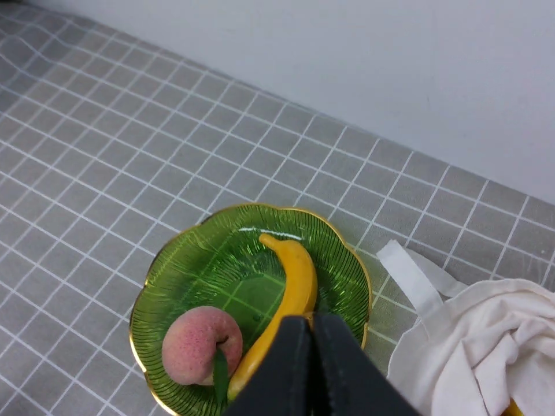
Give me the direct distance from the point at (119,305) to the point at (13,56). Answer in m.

0.479m

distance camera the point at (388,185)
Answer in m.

0.643m

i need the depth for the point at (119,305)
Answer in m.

0.612m

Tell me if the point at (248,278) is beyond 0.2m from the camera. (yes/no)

Yes

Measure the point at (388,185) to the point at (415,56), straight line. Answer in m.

0.162m

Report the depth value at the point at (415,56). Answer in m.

0.545m

